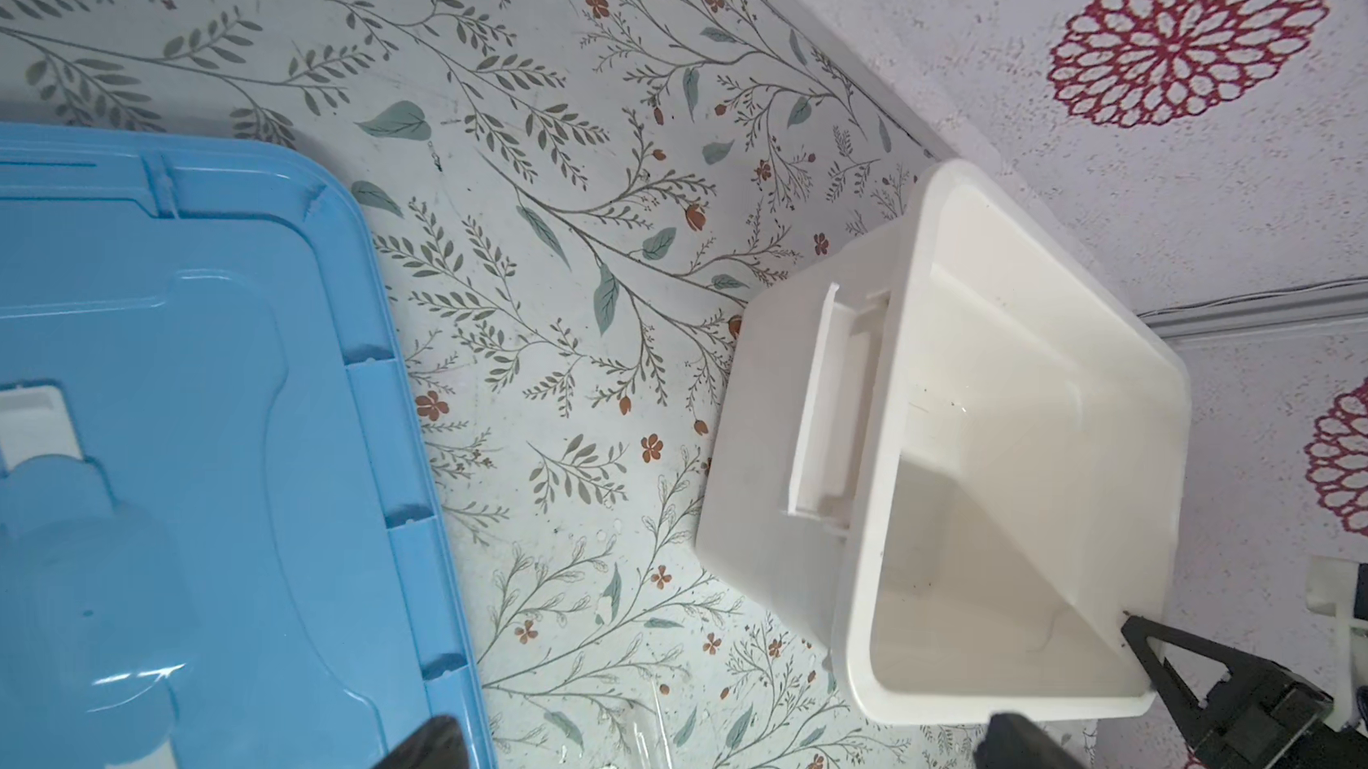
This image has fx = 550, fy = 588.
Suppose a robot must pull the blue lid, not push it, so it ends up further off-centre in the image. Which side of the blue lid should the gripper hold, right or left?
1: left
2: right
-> 1
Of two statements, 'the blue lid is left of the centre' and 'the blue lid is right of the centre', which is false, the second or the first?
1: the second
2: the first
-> 1
